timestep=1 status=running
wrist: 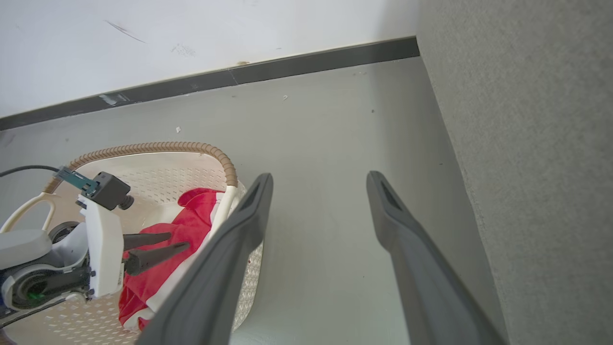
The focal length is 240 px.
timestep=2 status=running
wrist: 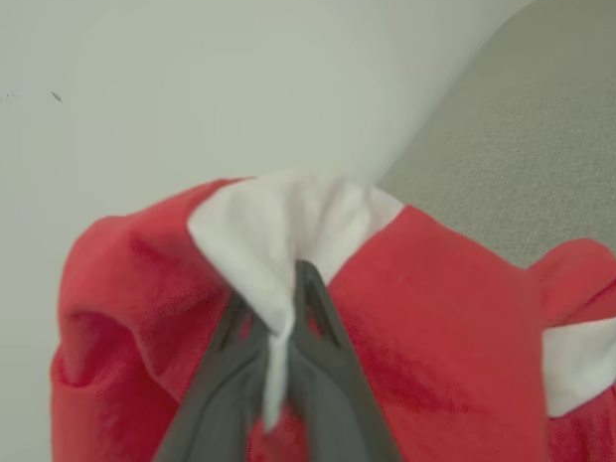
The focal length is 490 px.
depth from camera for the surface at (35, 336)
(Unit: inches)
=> 12.8 inches
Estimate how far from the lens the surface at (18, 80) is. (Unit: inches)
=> 11.9 inches
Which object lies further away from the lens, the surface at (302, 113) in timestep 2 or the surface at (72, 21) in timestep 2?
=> the surface at (302, 113) in timestep 2
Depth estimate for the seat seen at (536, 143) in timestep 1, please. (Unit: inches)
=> 5.2 inches
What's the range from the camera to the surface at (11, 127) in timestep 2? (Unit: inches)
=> 11.9 inches
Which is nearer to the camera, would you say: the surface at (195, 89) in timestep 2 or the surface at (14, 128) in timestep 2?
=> the surface at (14, 128) in timestep 2
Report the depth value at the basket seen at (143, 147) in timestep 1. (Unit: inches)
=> 11.6 inches
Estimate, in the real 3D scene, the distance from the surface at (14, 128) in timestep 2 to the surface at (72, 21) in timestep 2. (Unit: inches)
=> 3.3 inches
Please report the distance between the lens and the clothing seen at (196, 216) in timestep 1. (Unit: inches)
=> 14.4 inches
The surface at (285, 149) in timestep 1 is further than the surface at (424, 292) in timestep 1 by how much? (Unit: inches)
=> 14.7 inches
